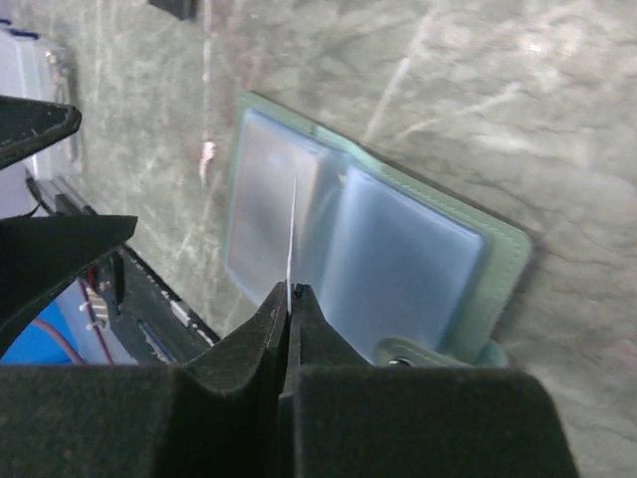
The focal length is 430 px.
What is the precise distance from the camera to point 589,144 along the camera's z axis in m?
0.12

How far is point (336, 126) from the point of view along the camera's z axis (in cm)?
18.2

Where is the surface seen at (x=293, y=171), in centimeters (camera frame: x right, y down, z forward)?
(-1.1, -3.0, 19.3)

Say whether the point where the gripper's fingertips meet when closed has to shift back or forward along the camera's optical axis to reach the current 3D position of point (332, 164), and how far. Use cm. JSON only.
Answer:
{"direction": "forward", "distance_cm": 2.9}

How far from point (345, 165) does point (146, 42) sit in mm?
203

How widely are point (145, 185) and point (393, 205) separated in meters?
0.25

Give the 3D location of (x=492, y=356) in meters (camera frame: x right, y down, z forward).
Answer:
(0.061, 0.041, 0.151)

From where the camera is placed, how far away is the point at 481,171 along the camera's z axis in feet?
0.46

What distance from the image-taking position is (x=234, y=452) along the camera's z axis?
2.13 inches

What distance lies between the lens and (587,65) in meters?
0.11

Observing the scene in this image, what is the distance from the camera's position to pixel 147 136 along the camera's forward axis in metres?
0.32

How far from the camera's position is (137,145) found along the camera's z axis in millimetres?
340

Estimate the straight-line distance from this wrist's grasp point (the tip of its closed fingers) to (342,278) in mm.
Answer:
43

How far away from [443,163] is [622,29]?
6.0cm

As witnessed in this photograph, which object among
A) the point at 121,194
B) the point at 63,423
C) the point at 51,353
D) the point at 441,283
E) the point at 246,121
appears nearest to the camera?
the point at 63,423

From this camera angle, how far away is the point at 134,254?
407 millimetres

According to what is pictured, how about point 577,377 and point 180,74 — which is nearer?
point 577,377

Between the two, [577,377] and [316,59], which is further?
[316,59]

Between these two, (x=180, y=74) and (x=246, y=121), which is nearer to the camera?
(x=246, y=121)

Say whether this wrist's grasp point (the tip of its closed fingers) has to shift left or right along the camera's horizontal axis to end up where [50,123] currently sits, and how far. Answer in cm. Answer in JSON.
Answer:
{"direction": "left", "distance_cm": 9.4}

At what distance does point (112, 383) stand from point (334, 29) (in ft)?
0.56

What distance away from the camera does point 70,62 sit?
1.372 ft

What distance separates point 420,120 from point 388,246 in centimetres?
4.8

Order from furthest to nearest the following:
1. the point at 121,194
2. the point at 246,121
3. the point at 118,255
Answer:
the point at 118,255, the point at 121,194, the point at 246,121

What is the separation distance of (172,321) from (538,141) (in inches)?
12.49

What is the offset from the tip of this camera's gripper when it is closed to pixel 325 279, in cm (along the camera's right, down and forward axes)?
(1.2, 0.0, 4.7)

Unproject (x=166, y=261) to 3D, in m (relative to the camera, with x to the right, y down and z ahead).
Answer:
(-0.122, 0.018, 0.345)
